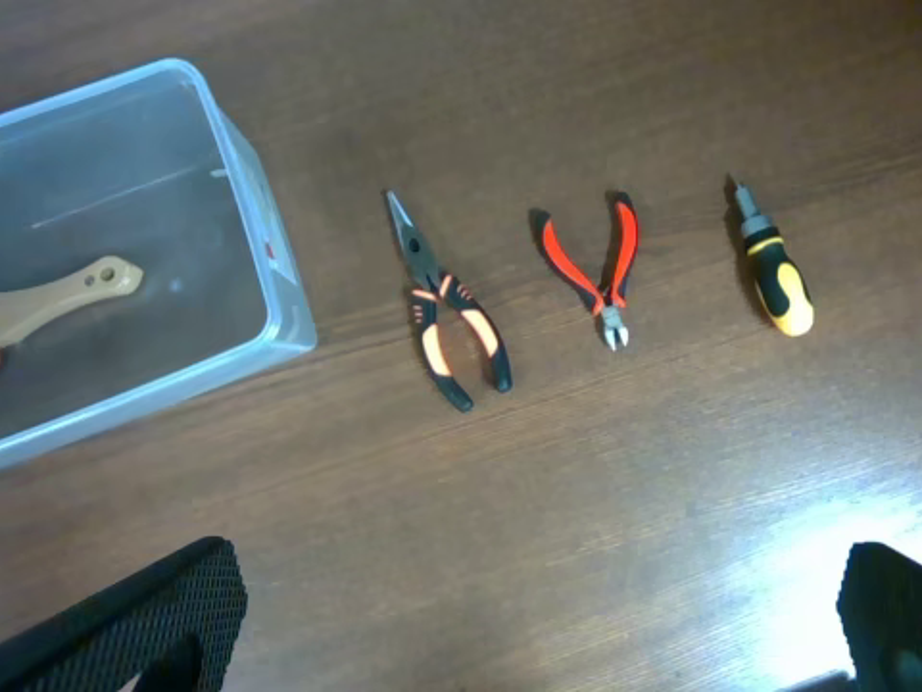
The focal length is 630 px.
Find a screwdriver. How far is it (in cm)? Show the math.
Position in the image: (782, 291)
Opposite edges: (734, 195), (803, 332)
Apparent span = √((803 - 734)² + (332 - 195)²) = 153 px
Actual span ≈ 11.0 cm
Distance = focal length × actual span / apparent span = 630 × 11.0 / 153 = 45.3 cm
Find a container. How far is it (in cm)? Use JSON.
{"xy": [112, 172], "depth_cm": 44.6}
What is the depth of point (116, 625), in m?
0.068
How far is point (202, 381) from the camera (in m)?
0.385
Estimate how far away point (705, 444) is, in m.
0.436
